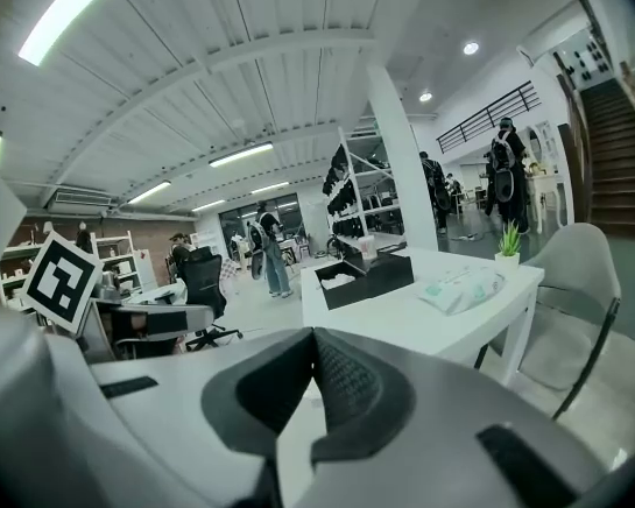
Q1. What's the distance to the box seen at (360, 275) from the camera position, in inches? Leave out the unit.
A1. 20.3

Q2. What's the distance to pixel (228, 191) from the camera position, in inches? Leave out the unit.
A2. 166.8

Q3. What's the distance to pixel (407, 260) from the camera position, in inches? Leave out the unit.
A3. 18.7

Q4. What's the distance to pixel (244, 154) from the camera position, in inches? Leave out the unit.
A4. 106.3

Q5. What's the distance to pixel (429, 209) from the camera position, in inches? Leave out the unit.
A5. 64.1

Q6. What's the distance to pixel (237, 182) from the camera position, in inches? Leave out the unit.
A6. 165.8

